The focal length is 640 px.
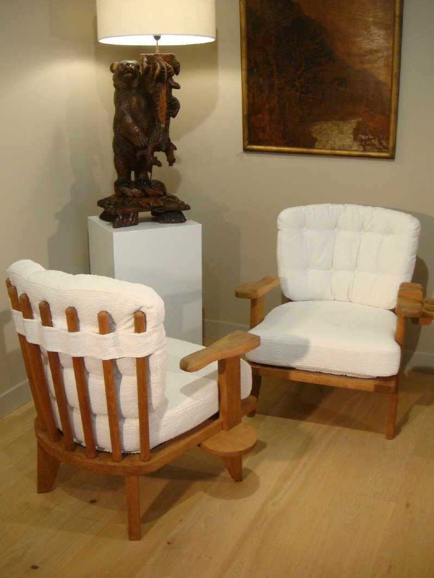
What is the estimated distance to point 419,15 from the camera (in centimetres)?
292

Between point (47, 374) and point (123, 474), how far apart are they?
1.33ft

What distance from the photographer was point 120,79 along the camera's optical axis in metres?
2.82

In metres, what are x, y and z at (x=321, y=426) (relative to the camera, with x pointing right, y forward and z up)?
(0.46, 2.81, -0.61)

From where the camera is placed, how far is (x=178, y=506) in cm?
227

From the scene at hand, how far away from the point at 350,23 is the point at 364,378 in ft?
5.48

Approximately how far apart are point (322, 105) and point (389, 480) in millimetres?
1832

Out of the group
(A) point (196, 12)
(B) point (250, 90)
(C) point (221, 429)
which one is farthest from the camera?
(B) point (250, 90)

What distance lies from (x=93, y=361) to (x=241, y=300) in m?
1.92

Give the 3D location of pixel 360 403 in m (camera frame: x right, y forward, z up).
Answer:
(0.68, 3.03, -0.55)

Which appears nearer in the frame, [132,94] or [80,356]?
[80,356]

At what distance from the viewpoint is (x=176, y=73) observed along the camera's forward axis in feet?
9.51

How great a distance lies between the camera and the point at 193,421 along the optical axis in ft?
6.99

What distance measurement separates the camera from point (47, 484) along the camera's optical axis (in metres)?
2.34

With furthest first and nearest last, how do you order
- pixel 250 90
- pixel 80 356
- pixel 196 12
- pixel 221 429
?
pixel 250 90 → pixel 196 12 → pixel 221 429 → pixel 80 356

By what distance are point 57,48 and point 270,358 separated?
5.78 ft

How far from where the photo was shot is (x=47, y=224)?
308 centimetres

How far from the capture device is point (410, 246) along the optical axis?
9.46ft

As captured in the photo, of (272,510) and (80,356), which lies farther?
(272,510)

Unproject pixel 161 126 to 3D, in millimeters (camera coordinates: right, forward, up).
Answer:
(-256, 2929, 748)

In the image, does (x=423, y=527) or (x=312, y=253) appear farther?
(x=312, y=253)

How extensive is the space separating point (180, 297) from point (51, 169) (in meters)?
0.88

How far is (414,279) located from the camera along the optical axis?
10.7 ft
